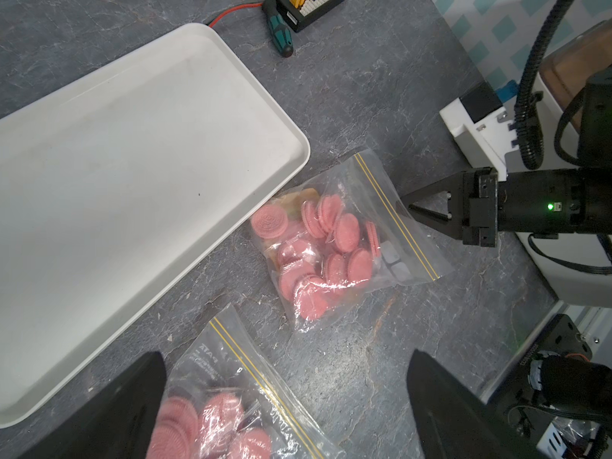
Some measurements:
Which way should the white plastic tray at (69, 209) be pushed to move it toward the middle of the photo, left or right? Right
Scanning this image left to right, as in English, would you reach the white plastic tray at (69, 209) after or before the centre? Before
